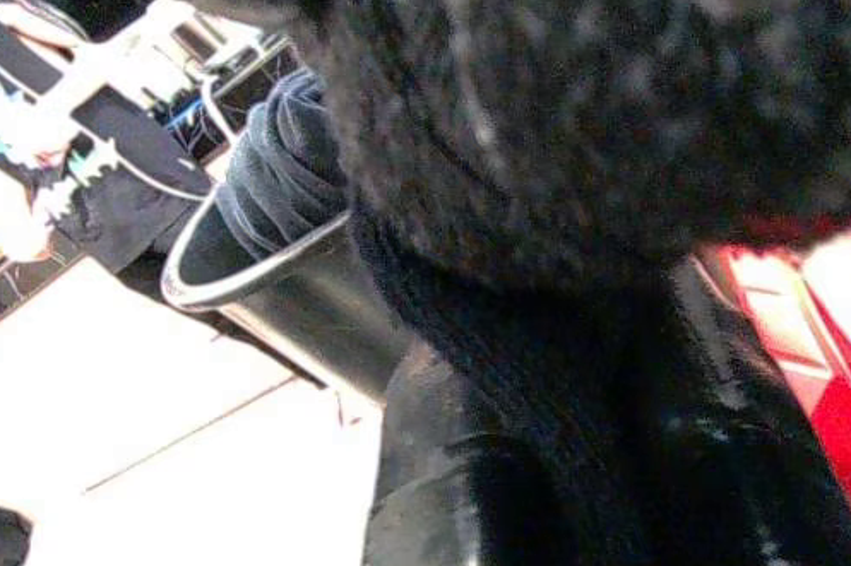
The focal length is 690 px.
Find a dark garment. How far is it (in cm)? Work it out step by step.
Pixel: (286, 185)
Endpoints: (250, 114), (317, 225)
Apparent span = √((317 − 250)² + (225 − 114)²) = 130 px
Physical span ≈ 6.7 cm
Distance from the camera = focal length × physical span ÷ apparent span = 690 × 6.7 ÷ 130 = 35.6 cm
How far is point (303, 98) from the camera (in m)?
0.33
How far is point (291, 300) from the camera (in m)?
0.38
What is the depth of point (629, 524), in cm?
5.5
